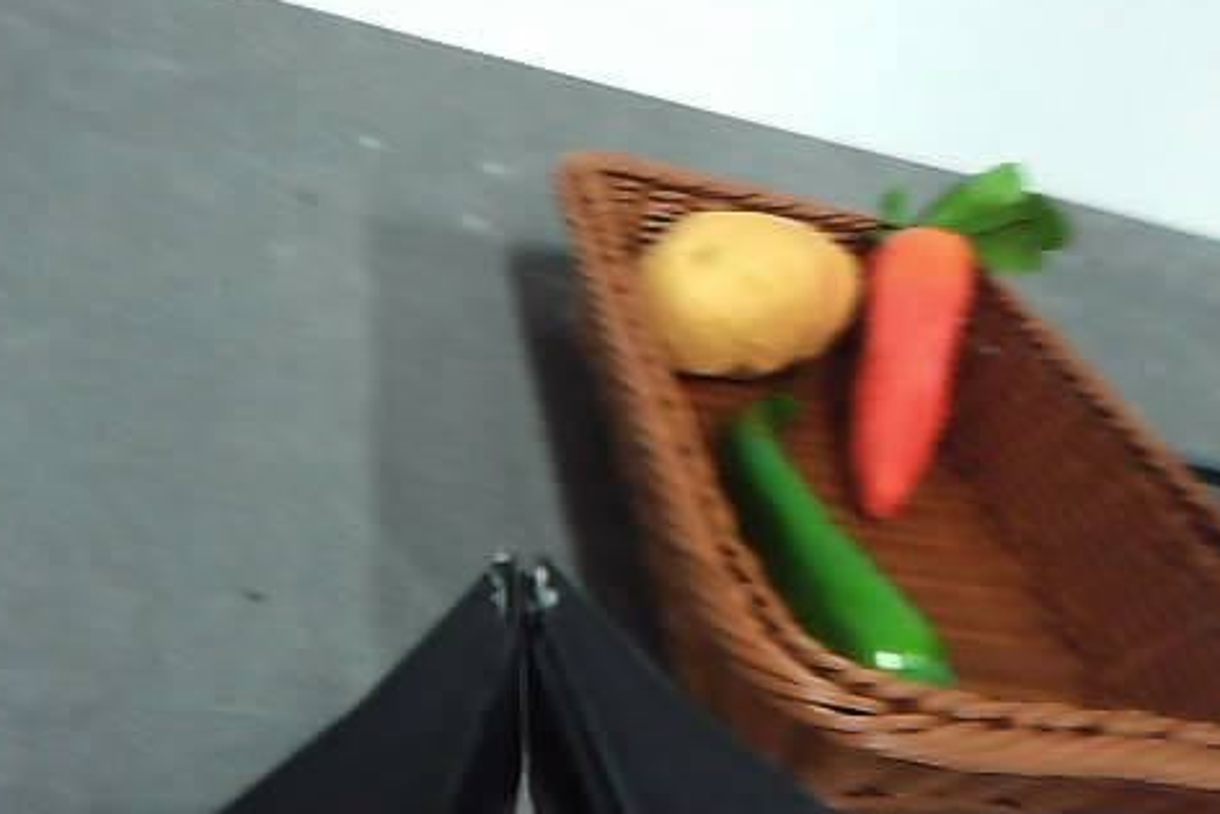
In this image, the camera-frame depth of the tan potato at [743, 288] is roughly 420 mm.
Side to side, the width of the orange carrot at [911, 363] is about 34 mm.
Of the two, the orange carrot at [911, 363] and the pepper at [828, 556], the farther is the orange carrot.
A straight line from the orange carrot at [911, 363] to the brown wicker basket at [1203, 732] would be 184 mm long.
